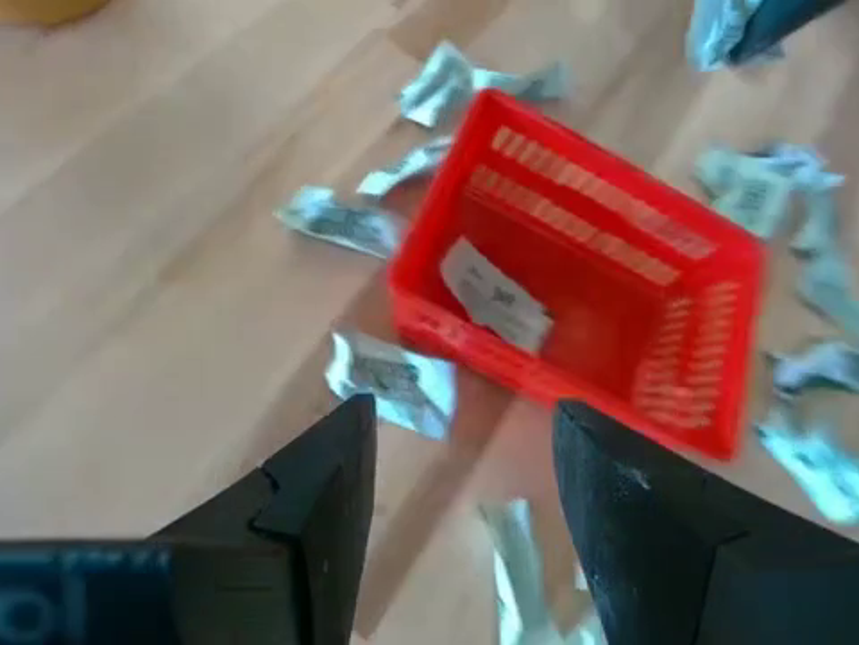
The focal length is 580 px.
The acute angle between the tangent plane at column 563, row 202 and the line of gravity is 5°.
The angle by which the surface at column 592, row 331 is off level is 2°.
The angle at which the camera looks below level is 63°.
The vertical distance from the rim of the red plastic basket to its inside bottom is 5.7 cm.
